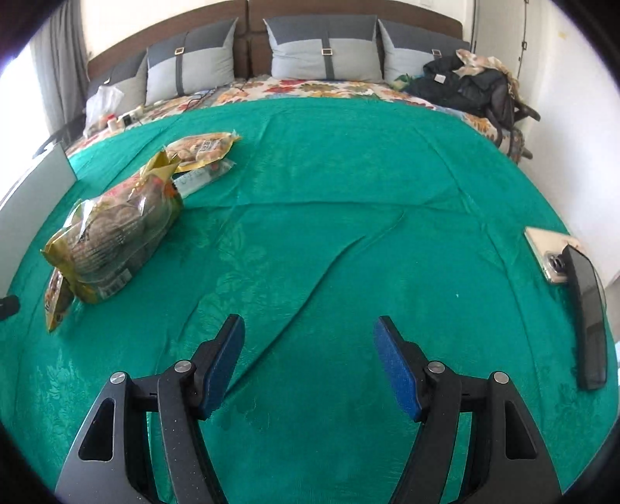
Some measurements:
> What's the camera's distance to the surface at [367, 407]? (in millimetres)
About 104mm
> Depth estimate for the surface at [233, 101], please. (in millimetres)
About 688mm
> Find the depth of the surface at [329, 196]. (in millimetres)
About 207mm
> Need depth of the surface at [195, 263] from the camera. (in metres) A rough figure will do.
About 0.16m
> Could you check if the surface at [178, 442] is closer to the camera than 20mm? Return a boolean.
False
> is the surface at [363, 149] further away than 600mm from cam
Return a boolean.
False
